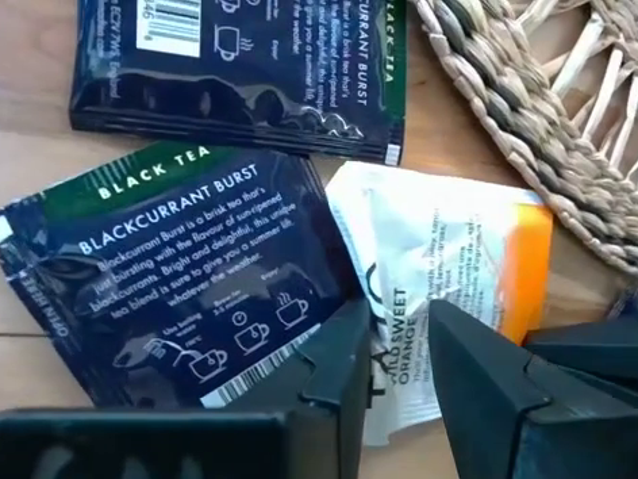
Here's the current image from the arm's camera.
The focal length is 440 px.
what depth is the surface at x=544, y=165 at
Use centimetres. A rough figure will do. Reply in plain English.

The distance from the camera to the surface at x=544, y=165 is 13 cm.

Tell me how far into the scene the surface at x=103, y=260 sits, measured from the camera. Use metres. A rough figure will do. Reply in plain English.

The z-distance from the camera to the surface at x=103, y=260 is 0.09 m.

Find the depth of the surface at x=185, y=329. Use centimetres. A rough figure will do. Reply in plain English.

The surface at x=185, y=329 lies at roughly 10 cm from the camera.

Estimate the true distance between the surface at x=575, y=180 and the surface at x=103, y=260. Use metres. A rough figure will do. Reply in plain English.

The vector from the surface at x=575, y=180 to the surface at x=103, y=260 has a length of 0.14 m.

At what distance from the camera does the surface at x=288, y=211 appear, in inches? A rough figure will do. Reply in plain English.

The camera is separated from the surface at x=288, y=211 by 4 in.

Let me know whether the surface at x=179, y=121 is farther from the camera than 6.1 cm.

Yes.

